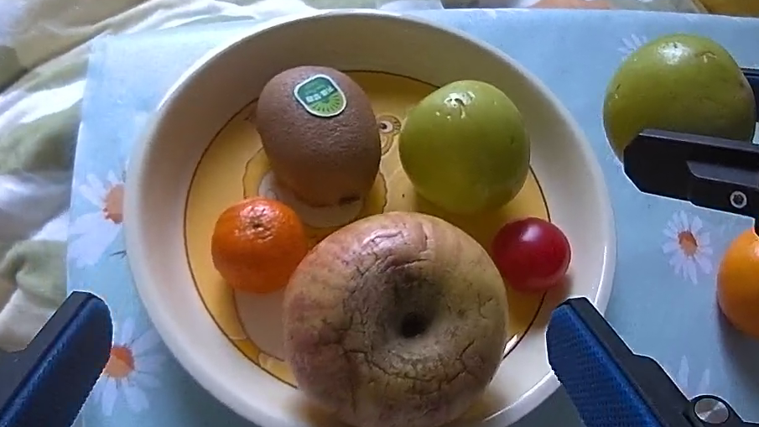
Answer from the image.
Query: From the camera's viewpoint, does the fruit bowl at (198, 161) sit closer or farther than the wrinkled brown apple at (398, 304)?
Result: farther
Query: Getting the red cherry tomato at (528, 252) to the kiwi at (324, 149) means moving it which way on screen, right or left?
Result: left
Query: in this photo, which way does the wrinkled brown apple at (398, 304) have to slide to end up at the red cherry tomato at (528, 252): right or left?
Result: right
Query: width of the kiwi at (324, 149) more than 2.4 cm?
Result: Yes.
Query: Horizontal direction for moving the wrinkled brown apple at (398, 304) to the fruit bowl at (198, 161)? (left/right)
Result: left
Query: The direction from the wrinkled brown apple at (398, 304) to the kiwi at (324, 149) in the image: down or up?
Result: up
